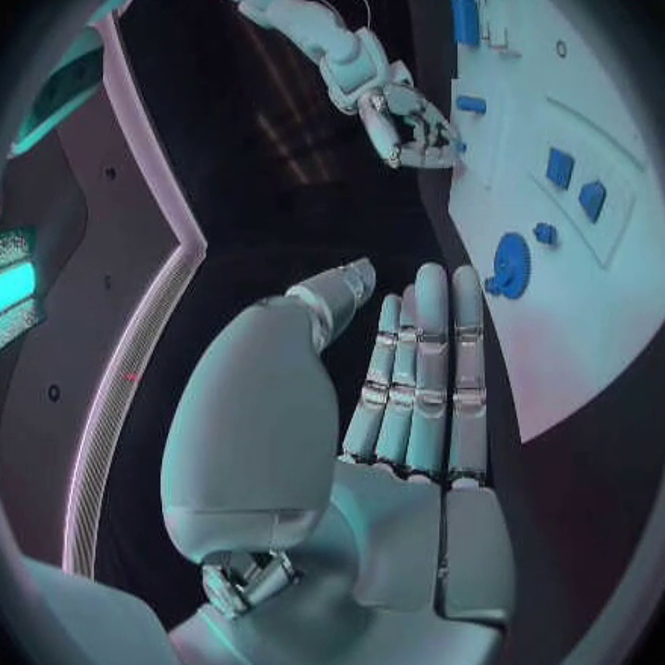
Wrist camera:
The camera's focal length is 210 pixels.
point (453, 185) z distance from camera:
13.2 in
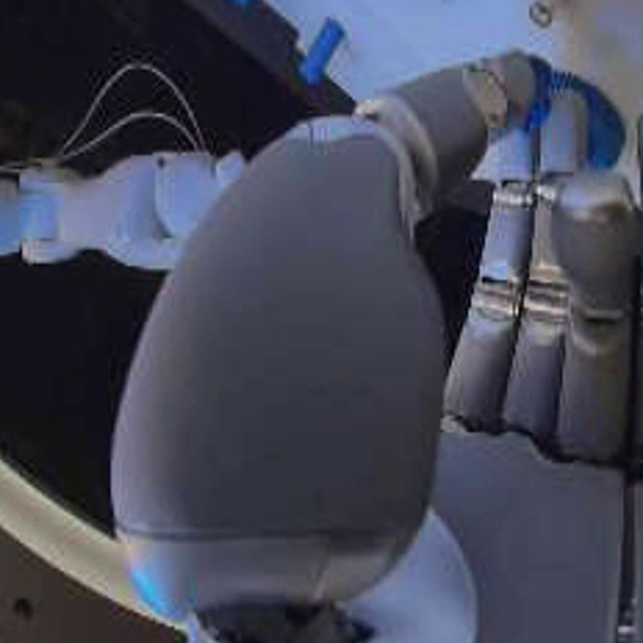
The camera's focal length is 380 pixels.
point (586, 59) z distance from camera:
4.2 in
